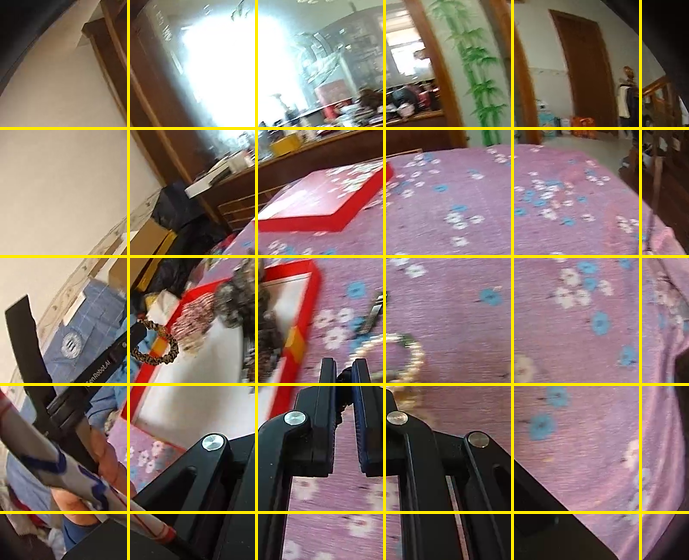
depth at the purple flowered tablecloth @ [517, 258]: 254 millimeters.
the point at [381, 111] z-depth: 655 millimeters.
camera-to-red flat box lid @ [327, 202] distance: 456 millimeters.
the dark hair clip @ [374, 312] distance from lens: 278 millimeters.
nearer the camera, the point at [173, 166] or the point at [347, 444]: The point at [347, 444].
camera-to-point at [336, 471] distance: 174 millimeters.
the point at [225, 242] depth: 1142 millimeters.
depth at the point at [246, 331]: 273 millimeters.
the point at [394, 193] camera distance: 469 millimeters.
